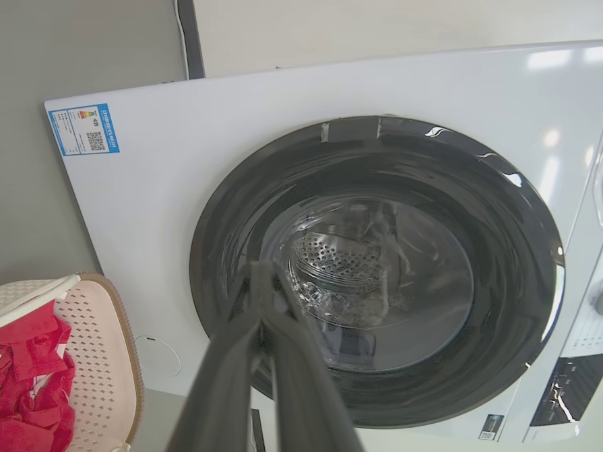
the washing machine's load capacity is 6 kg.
[request] At what distance from the camera does the laundry basket near [104, 340] appear, in cm?
[reply] 45.6 cm.
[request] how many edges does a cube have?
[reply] a cube has twelve edges.
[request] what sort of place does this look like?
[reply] it looks like an indoor laundry spot with a washing machine near a plain wall.
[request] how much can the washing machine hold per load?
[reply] the washing machine can hold 6 kg per load.
[request] Who's farther from the camera here, pixel [74, 258] or pixel [247, 126]?
[reply] Pixel [74, 258].
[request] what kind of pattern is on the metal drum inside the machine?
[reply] the metal drum is dotted with lots of small round holes.
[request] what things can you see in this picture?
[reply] there's a white front-loading washing machine, a basket with red fabric in it, and a dark gripper in front.
